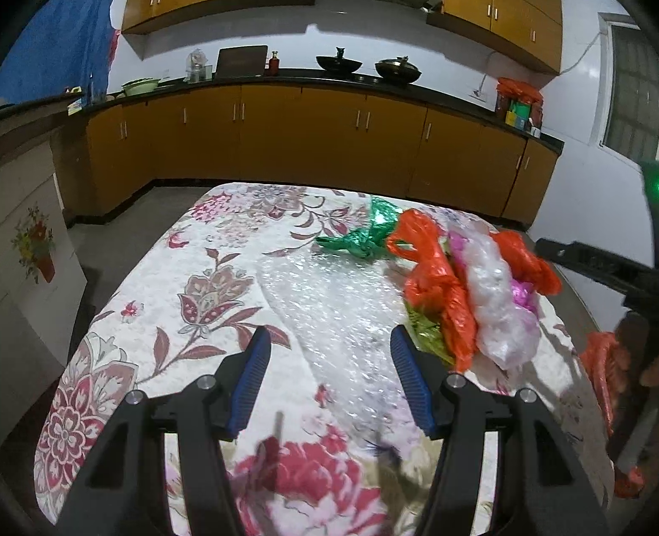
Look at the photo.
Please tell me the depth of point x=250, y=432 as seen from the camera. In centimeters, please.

Roughly 13.9 cm from the viewpoint.

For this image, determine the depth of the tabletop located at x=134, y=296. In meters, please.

I'd estimate 0.210 m.

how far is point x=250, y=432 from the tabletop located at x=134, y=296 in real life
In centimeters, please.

Just about 18.2 cm.

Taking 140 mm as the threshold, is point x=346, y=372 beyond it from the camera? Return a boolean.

true

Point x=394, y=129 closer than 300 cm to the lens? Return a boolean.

true

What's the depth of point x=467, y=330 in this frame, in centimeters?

18.3 cm, roughly.

